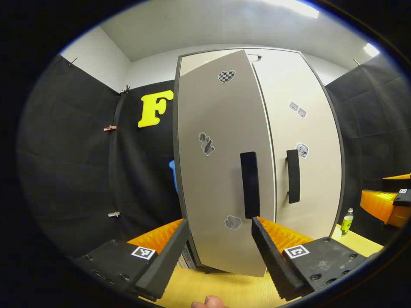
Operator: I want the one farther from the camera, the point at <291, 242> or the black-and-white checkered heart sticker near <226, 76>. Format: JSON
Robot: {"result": "black-and-white checkered heart sticker near <226, 76>"}
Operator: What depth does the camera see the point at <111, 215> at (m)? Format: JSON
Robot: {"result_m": 0.715}
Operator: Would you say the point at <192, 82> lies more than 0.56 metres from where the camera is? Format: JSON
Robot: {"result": false}
